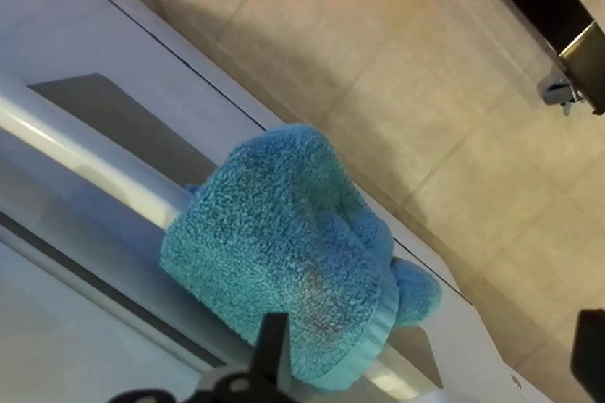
(1) How wide is the blue terry towel @ (287, 254), for grasping purposes?
(a) 11.7 centimetres
(b) 5.4 centimetres
Solution: (a)
(2) What's the distance from my viewpoint to the white oven-door handle @ (49, 135)?
(a) 23.5 centimetres
(b) 47.4 centimetres
Solution: (a)
